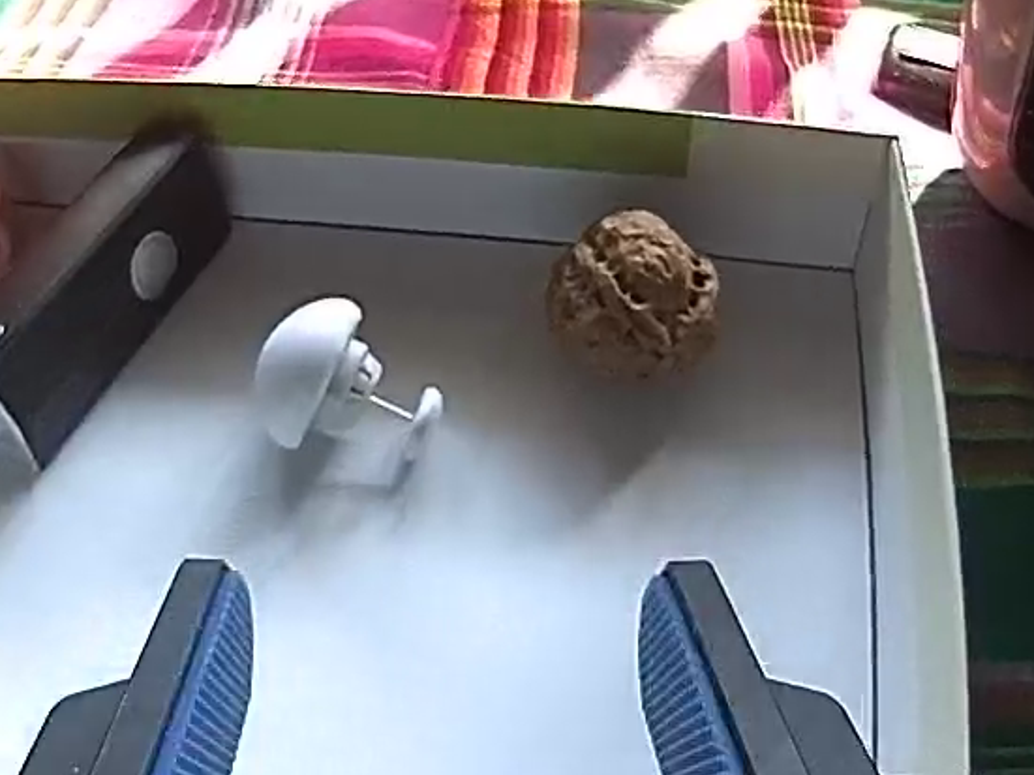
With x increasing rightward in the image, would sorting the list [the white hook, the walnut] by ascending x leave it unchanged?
yes
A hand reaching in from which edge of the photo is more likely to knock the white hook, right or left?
left
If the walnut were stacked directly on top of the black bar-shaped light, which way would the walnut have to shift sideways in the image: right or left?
left
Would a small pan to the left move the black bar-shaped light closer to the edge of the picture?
no
